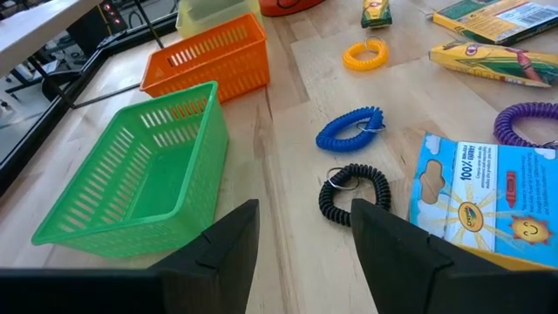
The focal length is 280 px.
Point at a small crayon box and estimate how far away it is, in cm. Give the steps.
Location: (516, 65)
Edges: (491, 78), (496, 45)
Size in pixels = sqrt((496 - 491)**2 + (78 - 45)**2) = 33 px
Real size ~ 2.6 cm
Distance = focal length * real size / size in pixels = 280 * 2.6 / 33 = 22.1 cm
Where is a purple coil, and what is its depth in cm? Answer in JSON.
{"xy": [526, 109], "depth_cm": 20.2}
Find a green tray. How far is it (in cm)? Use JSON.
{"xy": [134, 208], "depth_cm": 25.8}
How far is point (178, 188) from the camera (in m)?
0.260
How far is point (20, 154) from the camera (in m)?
0.398
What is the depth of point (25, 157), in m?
0.401
